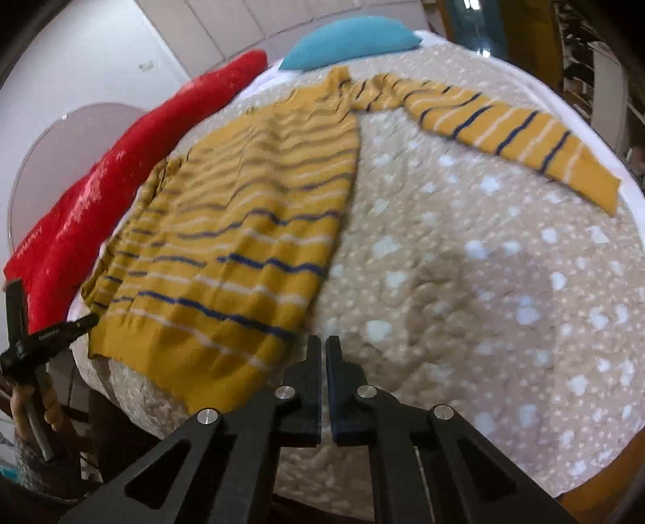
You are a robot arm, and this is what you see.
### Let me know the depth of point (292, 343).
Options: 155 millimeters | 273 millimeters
155 millimeters

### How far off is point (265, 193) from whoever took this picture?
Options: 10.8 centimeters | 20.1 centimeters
20.1 centimeters

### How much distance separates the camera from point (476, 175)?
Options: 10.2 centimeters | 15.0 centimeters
15.0 centimeters

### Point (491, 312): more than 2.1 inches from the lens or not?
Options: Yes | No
Yes

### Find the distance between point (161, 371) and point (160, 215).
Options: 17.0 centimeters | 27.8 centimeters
27.8 centimeters

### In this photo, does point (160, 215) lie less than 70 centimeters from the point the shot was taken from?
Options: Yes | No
Yes

